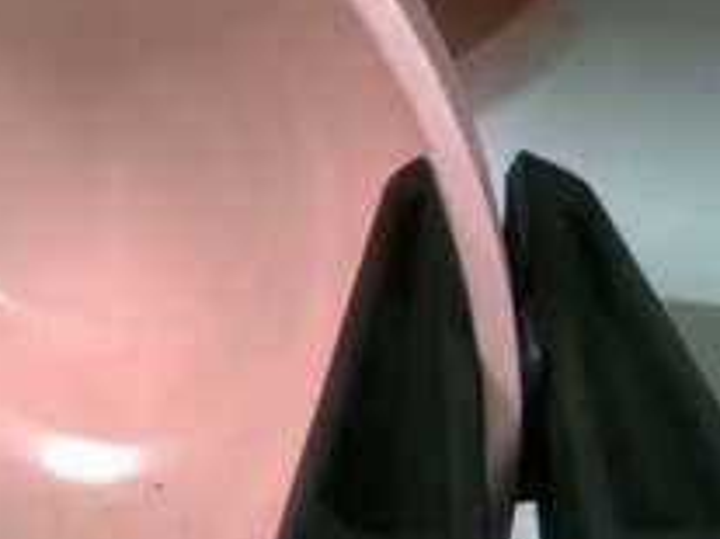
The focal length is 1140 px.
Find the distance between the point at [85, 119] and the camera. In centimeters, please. It's about 16.0 cm away.
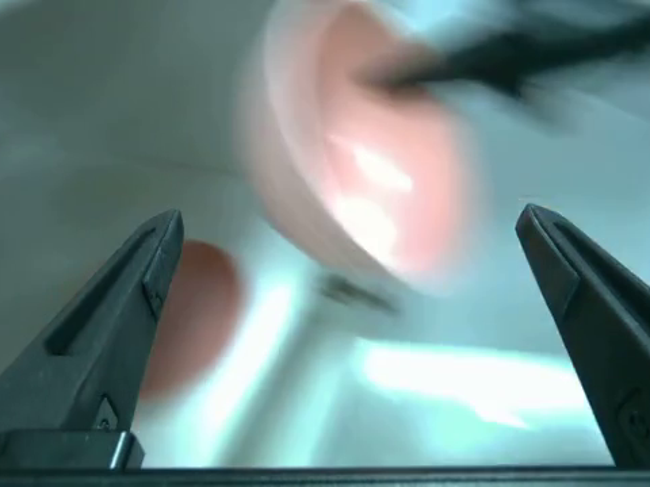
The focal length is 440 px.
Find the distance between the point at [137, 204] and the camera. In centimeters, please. It's about 55.0 cm away.
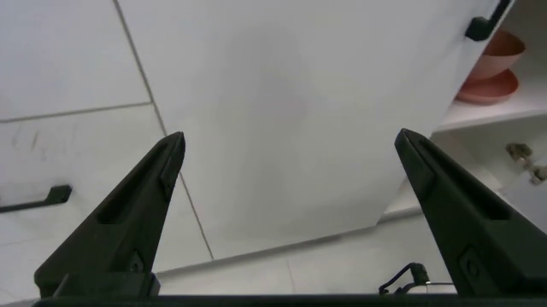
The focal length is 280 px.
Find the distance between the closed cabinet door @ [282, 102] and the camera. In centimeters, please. It's about 30.9 cm away.
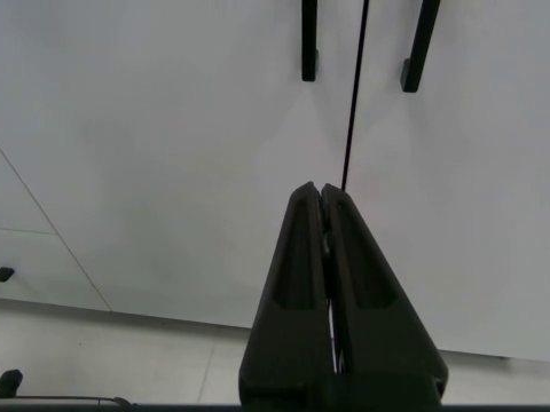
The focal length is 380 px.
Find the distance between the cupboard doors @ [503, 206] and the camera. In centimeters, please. It's about 35.7 cm away.
